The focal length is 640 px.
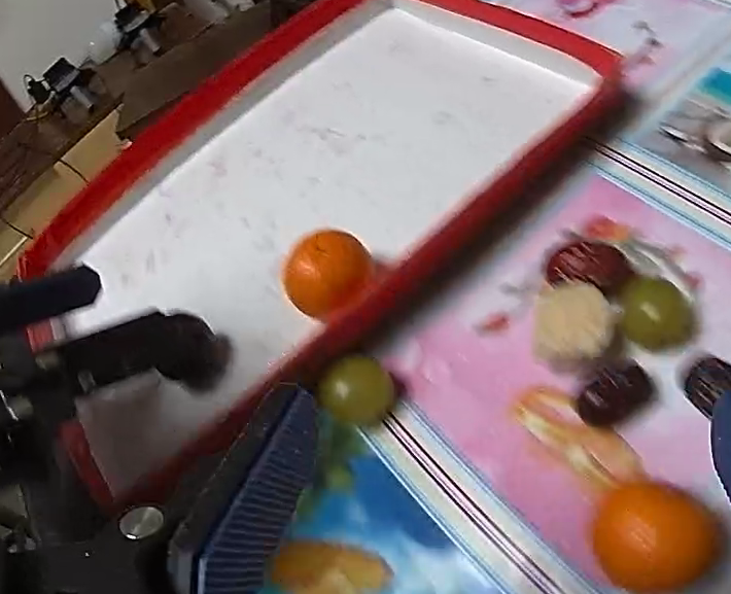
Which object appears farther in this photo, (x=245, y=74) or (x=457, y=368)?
(x=245, y=74)

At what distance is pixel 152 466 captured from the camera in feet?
0.855

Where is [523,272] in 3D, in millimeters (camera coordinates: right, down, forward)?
(64, -10, 250)

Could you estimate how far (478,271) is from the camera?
26.0 centimetres

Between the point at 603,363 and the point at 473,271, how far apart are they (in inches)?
2.85

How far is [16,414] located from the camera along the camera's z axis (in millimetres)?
139

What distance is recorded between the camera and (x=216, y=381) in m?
0.274

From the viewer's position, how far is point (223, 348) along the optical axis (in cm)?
28.2

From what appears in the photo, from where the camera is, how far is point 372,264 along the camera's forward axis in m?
0.263

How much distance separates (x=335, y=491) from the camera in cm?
22.7

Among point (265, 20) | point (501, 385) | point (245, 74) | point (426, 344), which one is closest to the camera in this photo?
point (501, 385)

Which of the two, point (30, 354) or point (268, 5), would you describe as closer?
point (30, 354)

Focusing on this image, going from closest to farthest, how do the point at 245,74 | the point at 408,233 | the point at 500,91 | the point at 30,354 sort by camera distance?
the point at 30,354, the point at 408,233, the point at 500,91, the point at 245,74

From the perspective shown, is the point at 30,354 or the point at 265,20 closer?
the point at 30,354

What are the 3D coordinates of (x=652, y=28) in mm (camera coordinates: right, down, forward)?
(157, -151, 307)

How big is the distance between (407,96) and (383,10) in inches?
4.06

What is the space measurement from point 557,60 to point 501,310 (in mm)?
145

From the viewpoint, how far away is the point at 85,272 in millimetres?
251

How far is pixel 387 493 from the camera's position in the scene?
219mm

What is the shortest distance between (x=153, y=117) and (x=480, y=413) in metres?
1.115

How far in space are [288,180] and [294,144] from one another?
2.9 centimetres

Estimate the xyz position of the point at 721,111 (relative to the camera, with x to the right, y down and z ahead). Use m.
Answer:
(0.165, -0.086, 0.254)

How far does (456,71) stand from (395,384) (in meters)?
0.185
